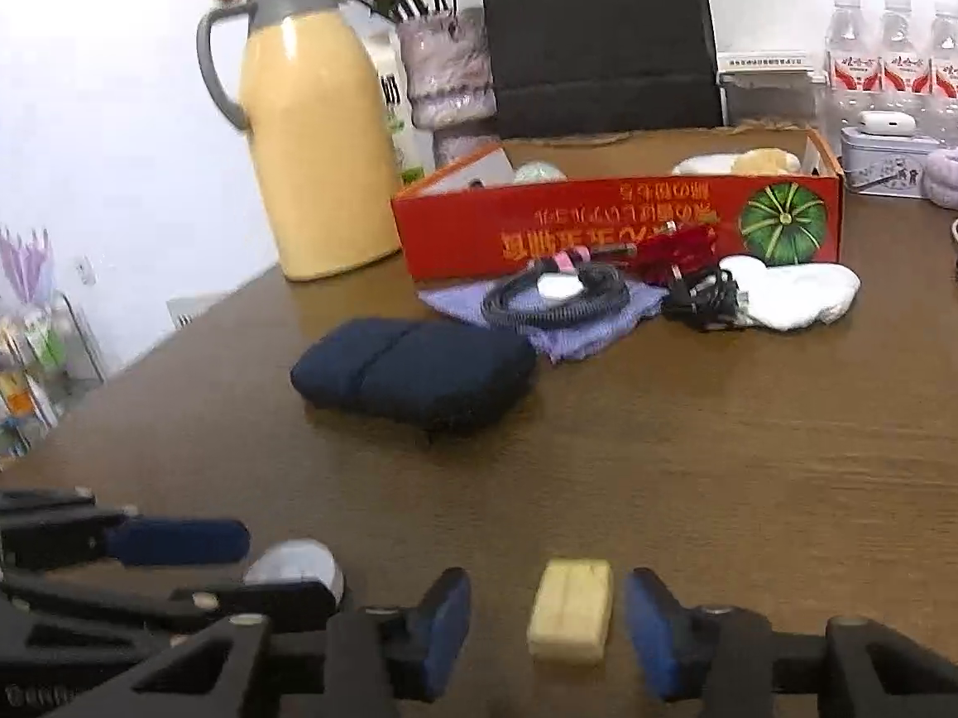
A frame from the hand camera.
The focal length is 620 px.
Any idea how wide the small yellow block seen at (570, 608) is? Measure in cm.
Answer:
2.4 centimetres.
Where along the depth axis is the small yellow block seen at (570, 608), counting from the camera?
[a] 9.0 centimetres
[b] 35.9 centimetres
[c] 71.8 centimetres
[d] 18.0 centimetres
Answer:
d
